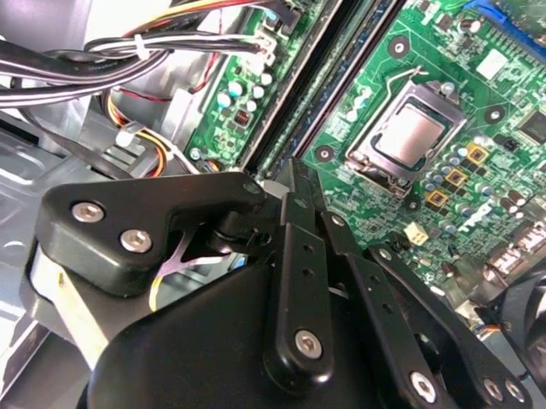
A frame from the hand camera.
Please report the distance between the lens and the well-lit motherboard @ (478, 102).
roughly 20.1 cm
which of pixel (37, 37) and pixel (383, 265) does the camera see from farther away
pixel (37, 37)
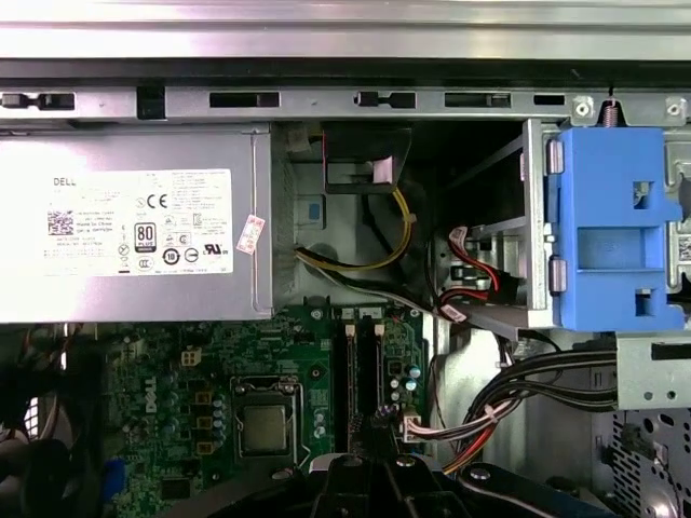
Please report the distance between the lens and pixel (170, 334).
roughly 31.3 cm
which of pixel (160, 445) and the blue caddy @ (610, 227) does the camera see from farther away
pixel (160, 445)
